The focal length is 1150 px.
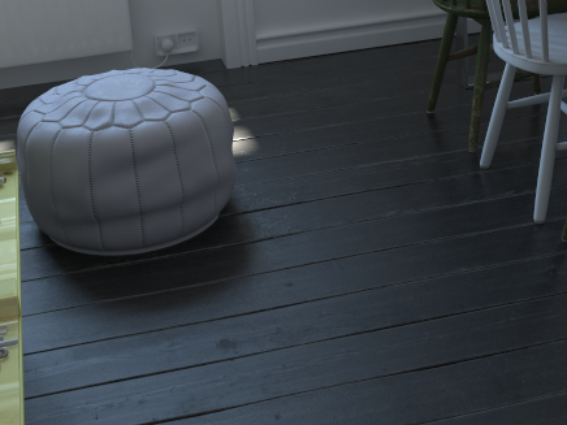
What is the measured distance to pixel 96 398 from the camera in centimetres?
258

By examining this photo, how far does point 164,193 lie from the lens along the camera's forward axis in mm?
3041

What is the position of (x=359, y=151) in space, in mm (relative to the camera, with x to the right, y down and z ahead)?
(240, -193, 3633)

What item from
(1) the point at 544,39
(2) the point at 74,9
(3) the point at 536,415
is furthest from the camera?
(2) the point at 74,9

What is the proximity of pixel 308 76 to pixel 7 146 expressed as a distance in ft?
3.73

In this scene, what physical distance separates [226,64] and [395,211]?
1.40 meters

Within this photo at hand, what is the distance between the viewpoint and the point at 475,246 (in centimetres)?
304

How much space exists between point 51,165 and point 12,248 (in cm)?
758

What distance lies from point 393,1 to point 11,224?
665 cm

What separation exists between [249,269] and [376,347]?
488 millimetres

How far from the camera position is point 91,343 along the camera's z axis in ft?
9.08

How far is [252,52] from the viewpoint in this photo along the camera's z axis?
14.5ft

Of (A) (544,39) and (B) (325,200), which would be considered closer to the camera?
(A) (544,39)

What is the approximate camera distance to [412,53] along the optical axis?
175 inches

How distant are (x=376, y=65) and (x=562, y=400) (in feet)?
6.95

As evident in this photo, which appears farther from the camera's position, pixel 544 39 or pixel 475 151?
pixel 475 151

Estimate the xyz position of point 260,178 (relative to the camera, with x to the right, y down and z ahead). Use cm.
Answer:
(-7, -10, 350)

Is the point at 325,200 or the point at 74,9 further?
the point at 74,9

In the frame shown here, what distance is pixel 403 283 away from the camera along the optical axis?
2.90 meters

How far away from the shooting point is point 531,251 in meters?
3.00

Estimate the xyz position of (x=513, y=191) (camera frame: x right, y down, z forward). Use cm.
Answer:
(66, -6, 331)

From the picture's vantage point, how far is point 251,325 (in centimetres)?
279

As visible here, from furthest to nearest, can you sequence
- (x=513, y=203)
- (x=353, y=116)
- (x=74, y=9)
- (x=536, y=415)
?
(x=74, y=9)
(x=353, y=116)
(x=513, y=203)
(x=536, y=415)
